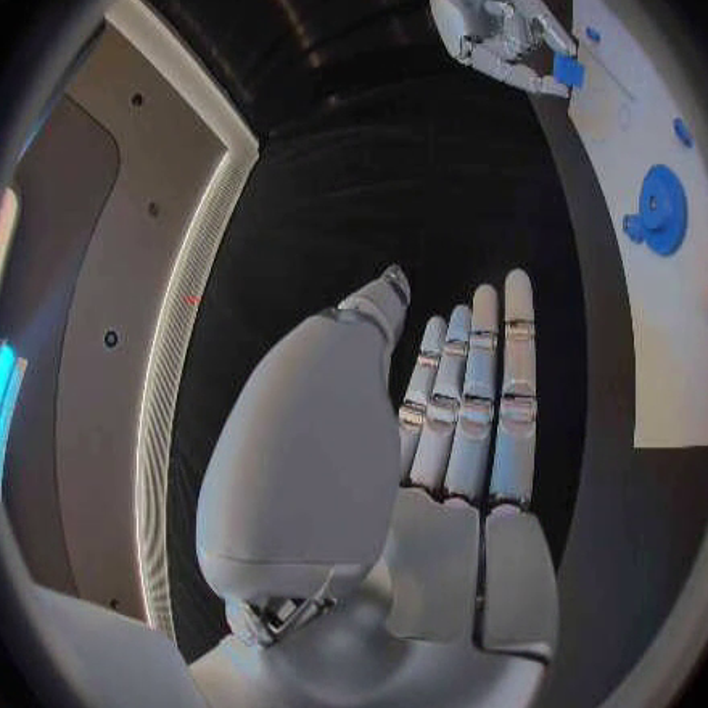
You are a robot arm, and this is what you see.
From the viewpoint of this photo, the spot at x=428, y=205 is 64 cm away.
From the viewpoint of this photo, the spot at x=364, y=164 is 81 cm away.
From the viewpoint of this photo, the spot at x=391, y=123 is 84 cm away.
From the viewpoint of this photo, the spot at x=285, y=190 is 97 cm away.
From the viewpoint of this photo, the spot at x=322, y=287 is 71 cm away.
